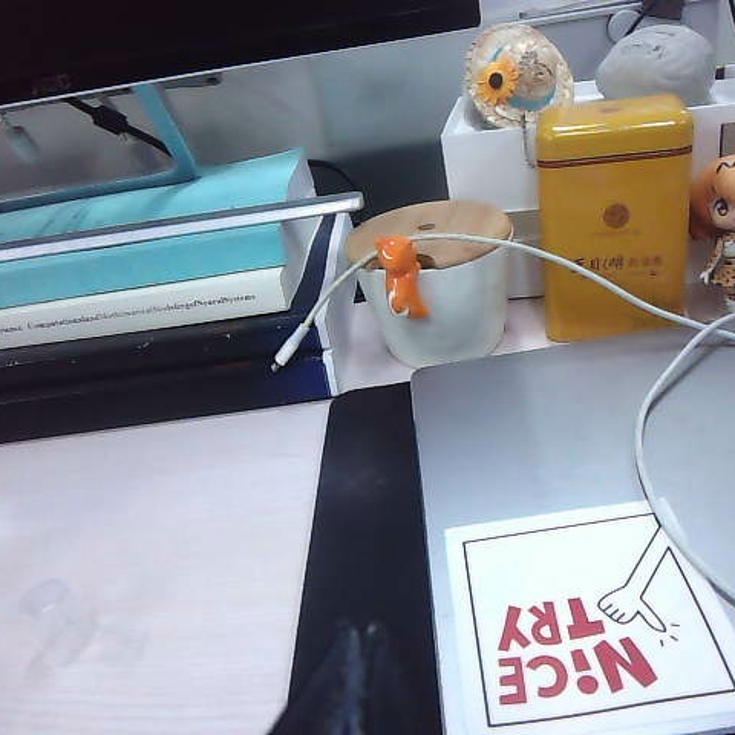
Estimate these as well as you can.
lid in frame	True.
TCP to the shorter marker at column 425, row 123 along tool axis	Not visible.
